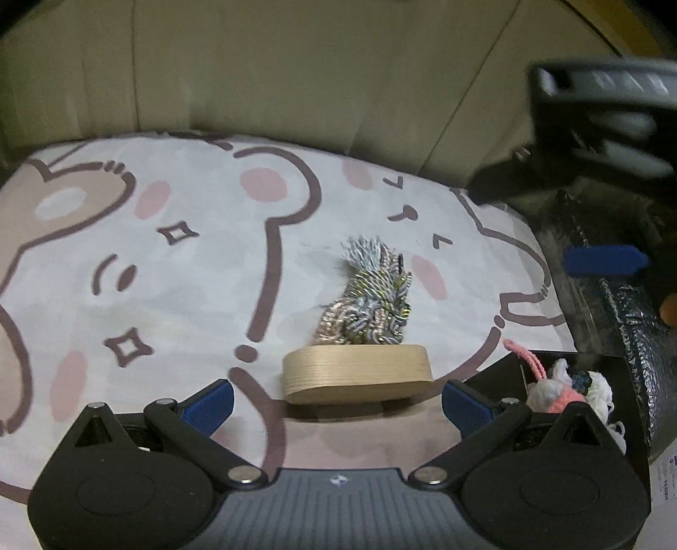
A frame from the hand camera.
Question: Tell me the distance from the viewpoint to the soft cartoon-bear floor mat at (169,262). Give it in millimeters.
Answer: 210

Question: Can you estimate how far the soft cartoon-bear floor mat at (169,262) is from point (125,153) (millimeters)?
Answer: 171

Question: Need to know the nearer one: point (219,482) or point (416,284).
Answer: point (219,482)

